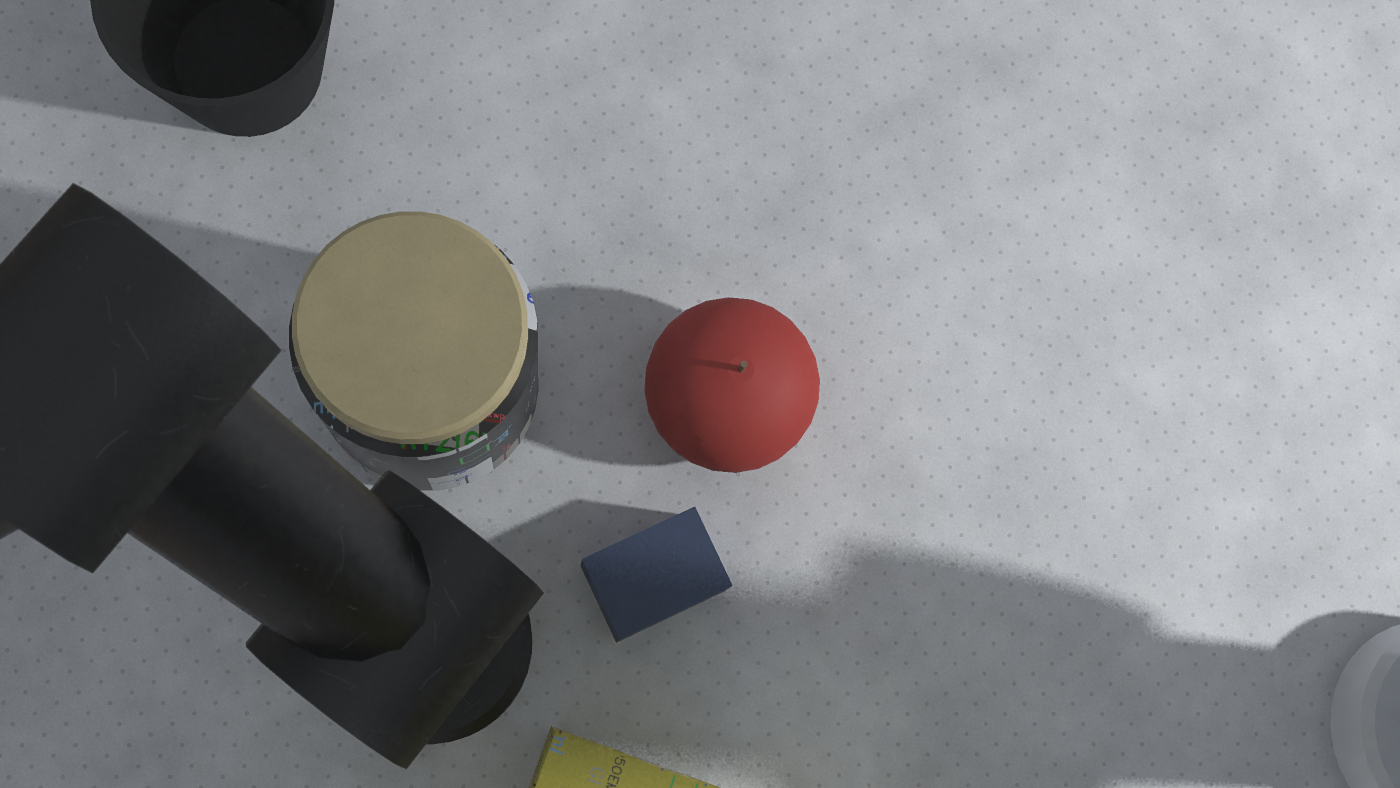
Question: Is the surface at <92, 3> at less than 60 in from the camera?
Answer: Yep

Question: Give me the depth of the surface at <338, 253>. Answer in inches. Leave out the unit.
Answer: 23.8

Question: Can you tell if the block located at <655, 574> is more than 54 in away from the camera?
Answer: Nope

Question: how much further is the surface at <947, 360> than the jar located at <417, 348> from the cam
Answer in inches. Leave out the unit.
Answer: 5.5

